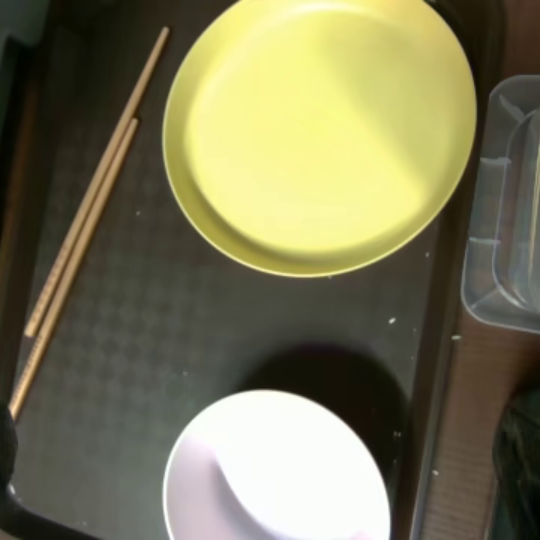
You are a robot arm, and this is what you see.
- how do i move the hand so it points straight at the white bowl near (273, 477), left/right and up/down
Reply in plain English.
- Needs 15 millimeters right and 165 millimeters down to point at the white bowl.
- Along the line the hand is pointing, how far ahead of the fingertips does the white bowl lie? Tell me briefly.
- Around 142 millimeters forward.
